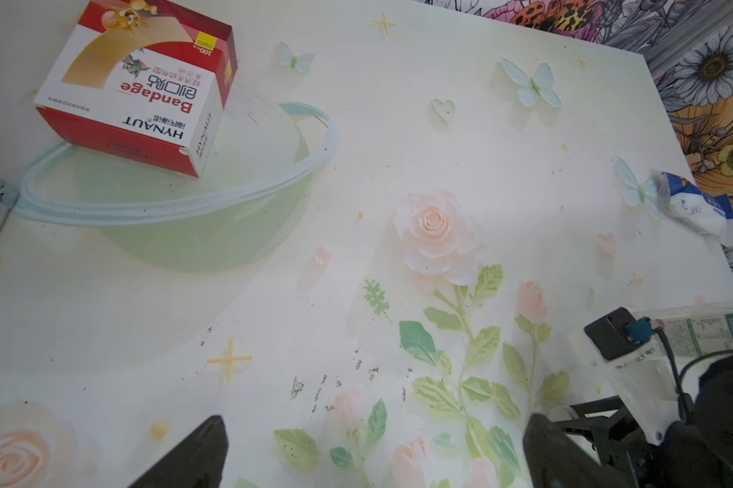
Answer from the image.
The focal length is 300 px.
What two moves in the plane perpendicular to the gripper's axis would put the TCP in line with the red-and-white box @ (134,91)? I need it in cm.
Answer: It's 19.7 centimetres left and 9.2 centimetres up in the gripper's frame.
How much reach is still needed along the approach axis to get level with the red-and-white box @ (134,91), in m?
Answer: Approx. 0.214 metres.
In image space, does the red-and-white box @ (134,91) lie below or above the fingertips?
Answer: The red-and-white box @ (134,91) appears above the fingertips in the photo.
